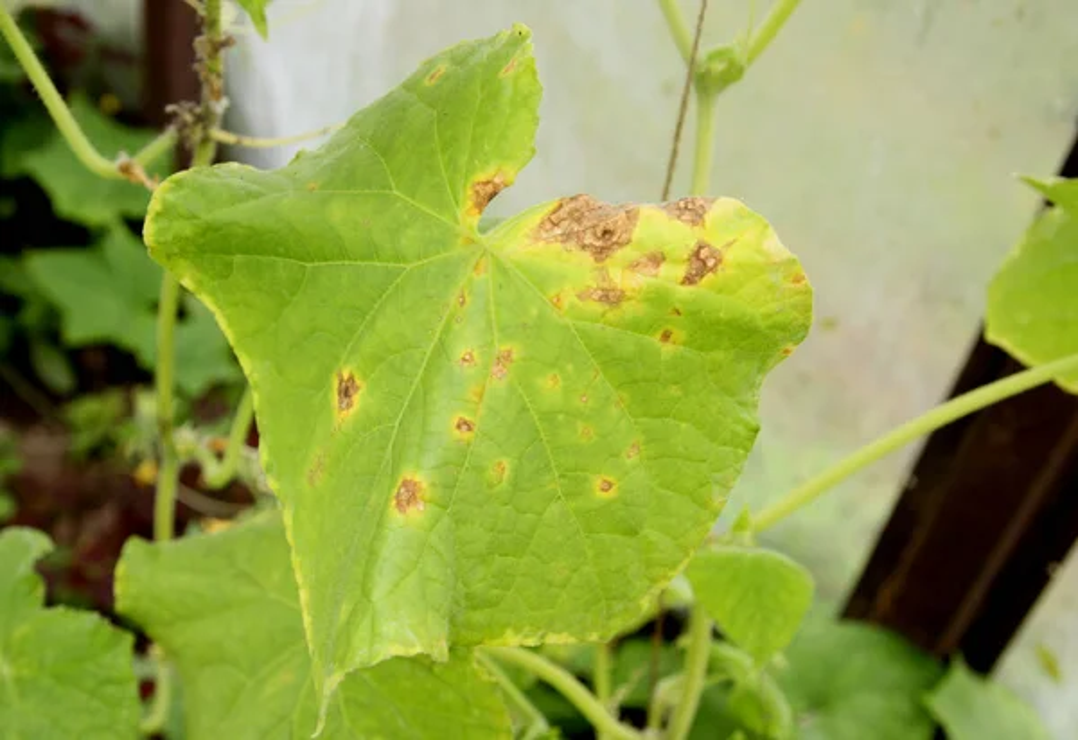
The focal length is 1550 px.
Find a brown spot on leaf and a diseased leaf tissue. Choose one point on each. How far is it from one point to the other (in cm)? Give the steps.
Brown spot on leaf: at (588, 225), depth ≈ 34.4 cm
Diseased leaf tissue: at (480, 367), depth ≈ 34.5 cm
Gap across the image ≈ 4.0 cm
Depth gap = 34.5 − 34.4 = 0.1 cm
Distance = √(gap across the image² + depth gap²) = √(4.0² + 0.1²) = 4.0 cm
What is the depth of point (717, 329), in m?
0.338
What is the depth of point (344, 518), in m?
0.338
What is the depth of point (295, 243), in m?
0.347
